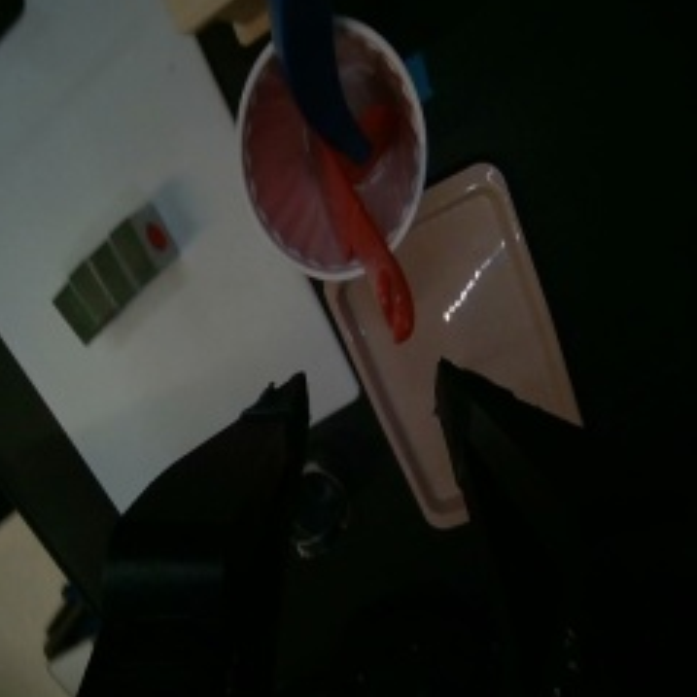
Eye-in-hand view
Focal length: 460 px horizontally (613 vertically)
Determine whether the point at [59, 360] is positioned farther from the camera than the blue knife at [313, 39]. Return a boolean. True
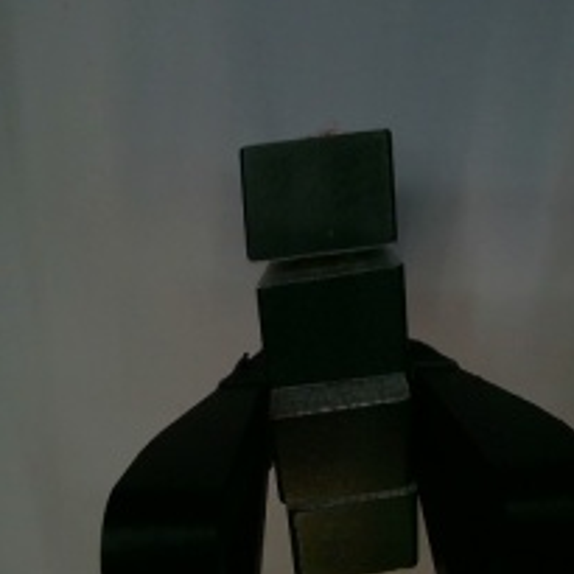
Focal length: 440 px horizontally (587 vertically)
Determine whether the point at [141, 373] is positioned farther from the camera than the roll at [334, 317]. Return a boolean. True
